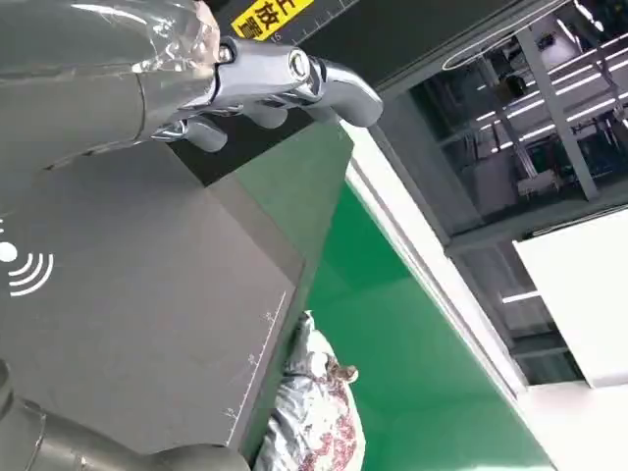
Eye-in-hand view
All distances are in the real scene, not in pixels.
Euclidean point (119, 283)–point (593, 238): 2.660 metres
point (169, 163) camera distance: 0.380 metres
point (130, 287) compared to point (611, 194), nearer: point (130, 287)
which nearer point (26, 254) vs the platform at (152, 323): point (26, 254)
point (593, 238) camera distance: 2.383 metres
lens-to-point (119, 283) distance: 0.303 metres
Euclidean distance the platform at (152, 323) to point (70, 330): 0.064 metres
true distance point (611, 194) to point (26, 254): 2.634 metres
